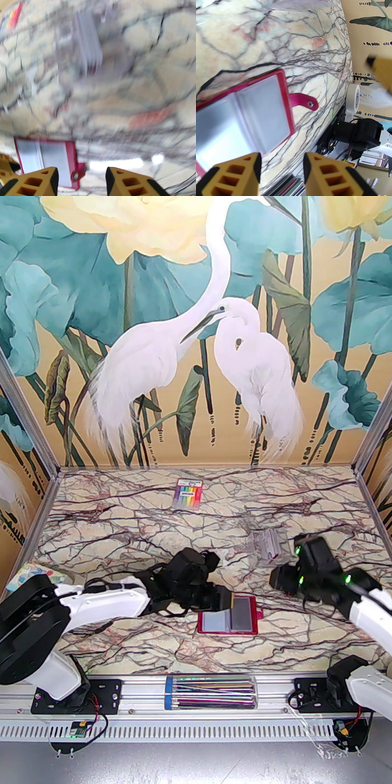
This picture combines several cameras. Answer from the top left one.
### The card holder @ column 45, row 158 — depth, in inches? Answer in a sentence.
Relative to the camera, the card holder @ column 45, row 158 sits at a depth of 8.4 inches.

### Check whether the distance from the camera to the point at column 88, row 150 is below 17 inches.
Yep

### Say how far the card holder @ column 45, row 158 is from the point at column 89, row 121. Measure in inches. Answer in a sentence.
Taking depth into account, the card holder @ column 45, row 158 and the point at column 89, row 121 are 4.6 inches apart.

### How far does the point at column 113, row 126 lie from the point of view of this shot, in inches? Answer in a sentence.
From the viewpoint of this photo, the point at column 113, row 126 is 7.7 inches away.

